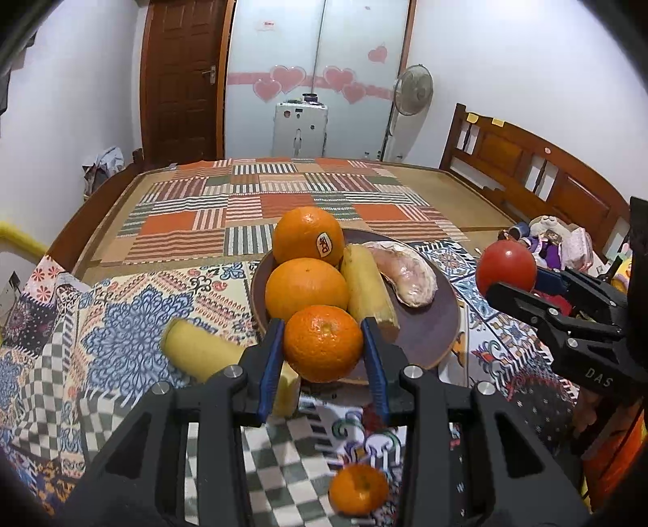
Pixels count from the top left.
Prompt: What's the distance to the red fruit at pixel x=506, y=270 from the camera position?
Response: 129mm

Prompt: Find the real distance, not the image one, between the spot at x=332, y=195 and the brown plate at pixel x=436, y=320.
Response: 747mm

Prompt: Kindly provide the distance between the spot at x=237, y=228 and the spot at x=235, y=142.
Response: 1517mm

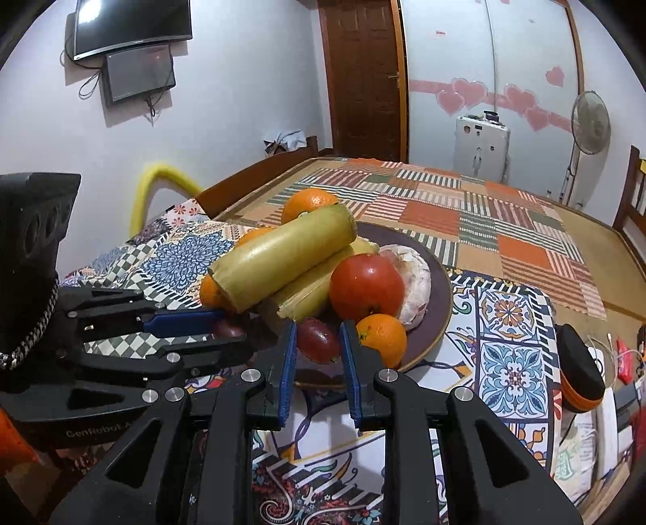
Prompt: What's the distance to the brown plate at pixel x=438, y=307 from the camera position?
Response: 168mm

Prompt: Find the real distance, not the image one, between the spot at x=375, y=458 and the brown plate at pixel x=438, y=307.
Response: 114mm

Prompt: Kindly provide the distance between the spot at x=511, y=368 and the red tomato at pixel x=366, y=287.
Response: 136mm

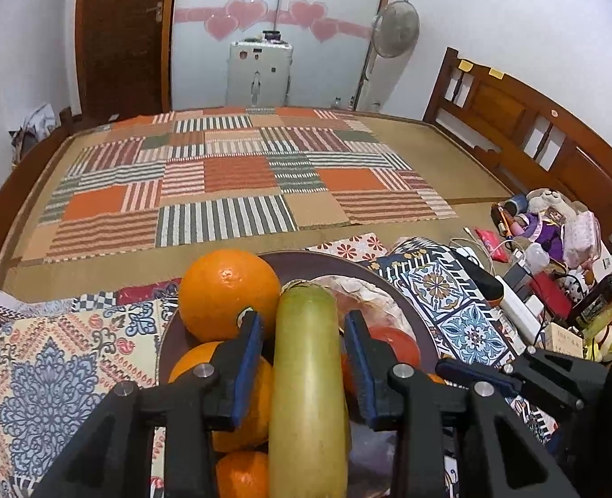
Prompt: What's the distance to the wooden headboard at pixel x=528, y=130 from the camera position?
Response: 873mm

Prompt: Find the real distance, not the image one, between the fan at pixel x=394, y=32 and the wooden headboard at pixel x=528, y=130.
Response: 955mm

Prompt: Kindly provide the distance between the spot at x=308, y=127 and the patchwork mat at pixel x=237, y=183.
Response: 484mm

